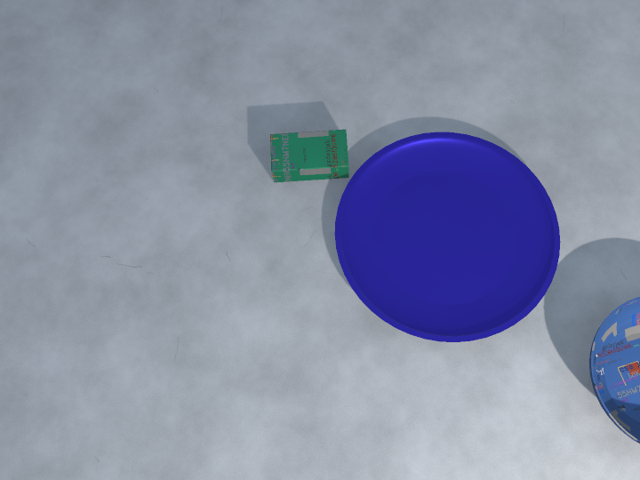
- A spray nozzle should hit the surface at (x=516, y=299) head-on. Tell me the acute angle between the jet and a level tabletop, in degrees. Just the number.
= 71
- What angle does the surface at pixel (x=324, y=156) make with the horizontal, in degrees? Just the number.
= 0
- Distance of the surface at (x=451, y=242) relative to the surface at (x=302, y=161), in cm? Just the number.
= 15
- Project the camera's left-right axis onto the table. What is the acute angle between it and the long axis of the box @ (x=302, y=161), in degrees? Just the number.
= 3
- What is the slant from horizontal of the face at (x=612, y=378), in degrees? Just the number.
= 0
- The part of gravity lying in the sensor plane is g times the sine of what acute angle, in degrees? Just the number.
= 19
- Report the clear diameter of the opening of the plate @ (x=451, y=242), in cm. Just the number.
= 19
